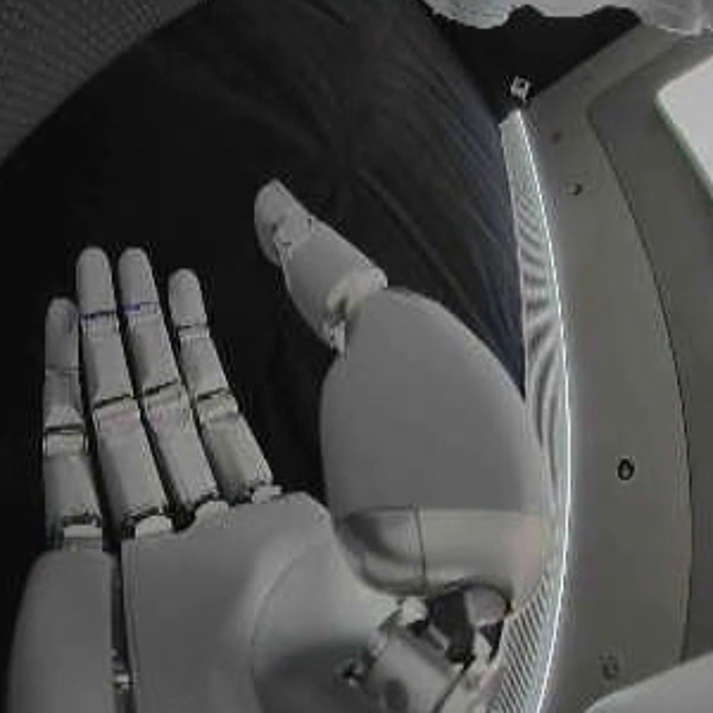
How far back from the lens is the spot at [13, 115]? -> Looks like 4.2 inches.
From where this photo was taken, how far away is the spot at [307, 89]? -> That's 32.7 inches.
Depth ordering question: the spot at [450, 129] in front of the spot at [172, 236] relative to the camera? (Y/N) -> N
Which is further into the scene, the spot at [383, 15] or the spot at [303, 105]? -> The spot at [383, 15], by depth.
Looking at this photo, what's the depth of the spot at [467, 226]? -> Maybe 57.0 inches.
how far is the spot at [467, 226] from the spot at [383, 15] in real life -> About 39.8 inches.
